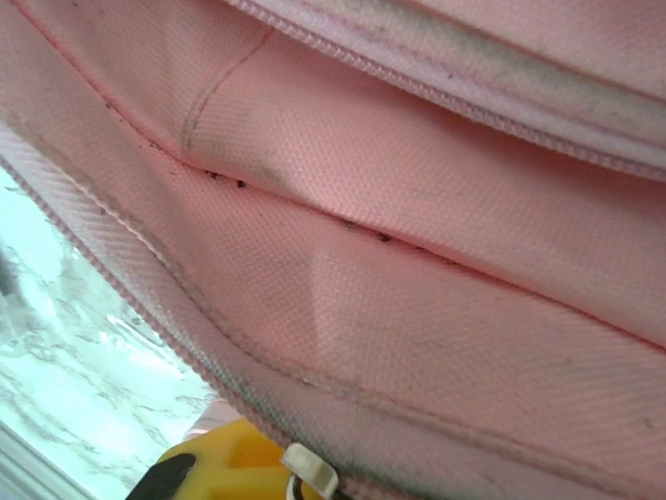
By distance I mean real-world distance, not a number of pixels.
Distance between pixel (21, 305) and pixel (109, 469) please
Around 126 millimeters.
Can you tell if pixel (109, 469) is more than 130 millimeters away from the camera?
Yep.
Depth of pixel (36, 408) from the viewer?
Around 284 millimeters.
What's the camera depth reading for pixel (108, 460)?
Around 276 millimeters.
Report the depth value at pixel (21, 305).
Around 247 millimeters.
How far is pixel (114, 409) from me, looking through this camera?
Around 252 millimeters.
